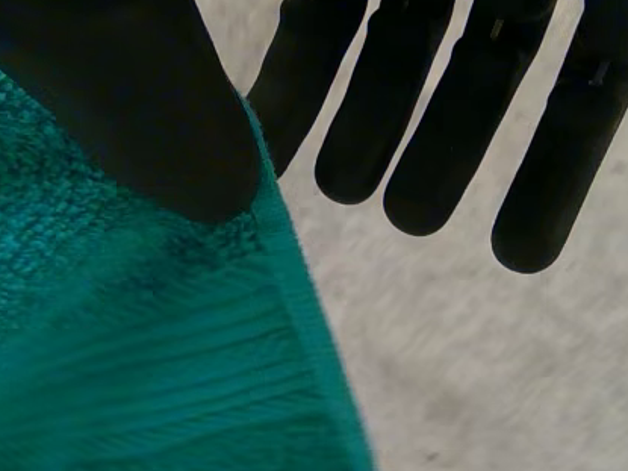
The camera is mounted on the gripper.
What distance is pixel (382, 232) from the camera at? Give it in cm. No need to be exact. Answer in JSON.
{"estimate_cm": 61}
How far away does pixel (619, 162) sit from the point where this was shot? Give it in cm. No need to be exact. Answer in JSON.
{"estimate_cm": 54}
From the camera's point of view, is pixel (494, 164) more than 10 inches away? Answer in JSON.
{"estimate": true}
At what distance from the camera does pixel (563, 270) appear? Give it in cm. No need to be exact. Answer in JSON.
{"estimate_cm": 56}
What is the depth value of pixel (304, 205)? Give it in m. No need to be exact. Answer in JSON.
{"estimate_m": 0.63}
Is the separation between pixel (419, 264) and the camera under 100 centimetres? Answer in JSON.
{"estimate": true}
